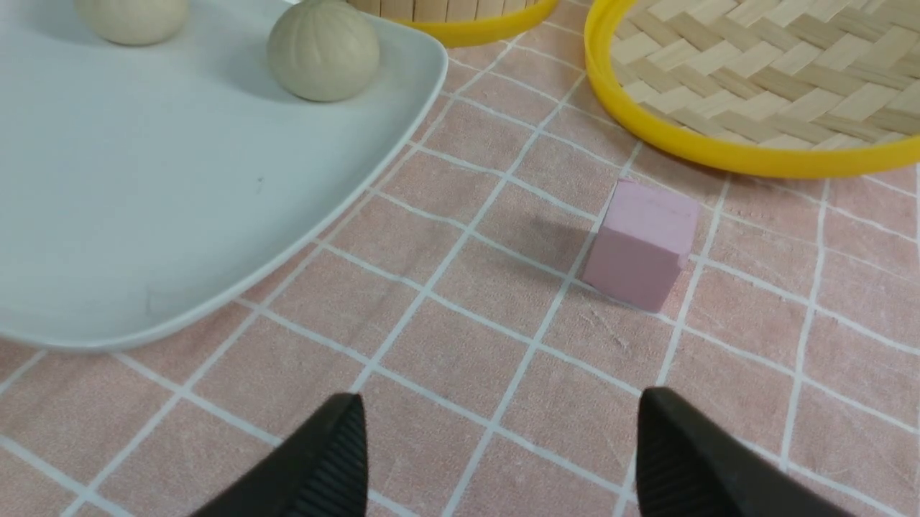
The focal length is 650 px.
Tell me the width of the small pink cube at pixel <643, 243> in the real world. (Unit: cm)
roughly 3.5 centimetres
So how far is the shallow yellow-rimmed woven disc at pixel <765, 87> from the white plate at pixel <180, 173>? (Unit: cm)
roughly 31.0 centimetres
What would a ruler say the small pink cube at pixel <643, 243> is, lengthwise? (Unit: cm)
roughly 4.9 centimetres
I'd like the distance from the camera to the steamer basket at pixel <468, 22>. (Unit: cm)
roughly 38.0 centimetres
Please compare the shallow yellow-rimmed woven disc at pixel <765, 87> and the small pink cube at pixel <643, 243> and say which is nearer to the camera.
the small pink cube
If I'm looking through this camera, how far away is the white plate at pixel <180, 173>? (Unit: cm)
roughly 27.9 centimetres
